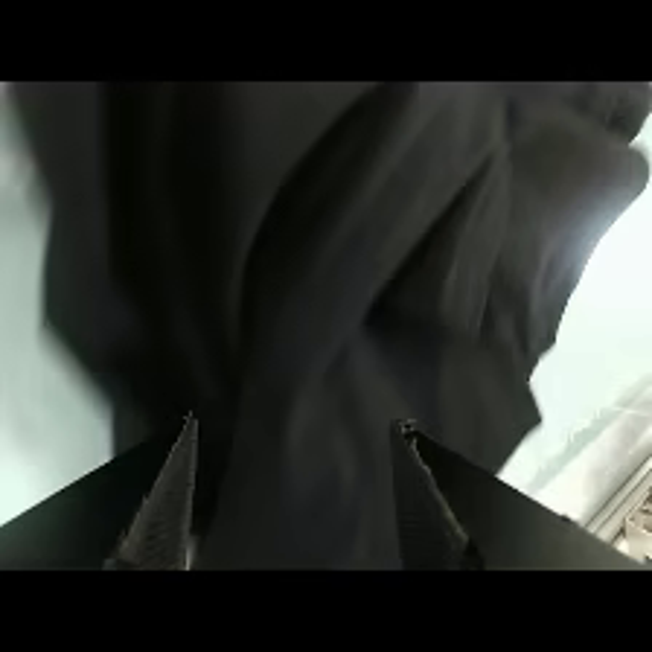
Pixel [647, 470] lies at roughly 0.507 metres from the camera.
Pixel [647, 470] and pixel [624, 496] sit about 0.033 metres from each other.
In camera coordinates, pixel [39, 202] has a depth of 0.206 metres.
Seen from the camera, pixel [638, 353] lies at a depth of 0.486 metres.
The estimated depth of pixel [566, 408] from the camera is 0.428 metres.
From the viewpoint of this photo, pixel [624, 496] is 0.492 metres away.
